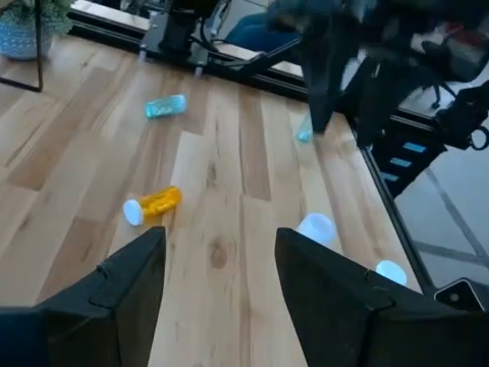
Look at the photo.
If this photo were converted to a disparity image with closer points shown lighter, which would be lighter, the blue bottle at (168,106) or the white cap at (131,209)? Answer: the white cap
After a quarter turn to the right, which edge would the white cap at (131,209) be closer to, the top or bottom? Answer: top
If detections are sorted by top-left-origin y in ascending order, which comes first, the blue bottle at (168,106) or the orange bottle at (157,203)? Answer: the blue bottle
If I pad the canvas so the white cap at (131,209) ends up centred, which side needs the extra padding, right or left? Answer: left
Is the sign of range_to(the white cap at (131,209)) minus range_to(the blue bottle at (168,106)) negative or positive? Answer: negative
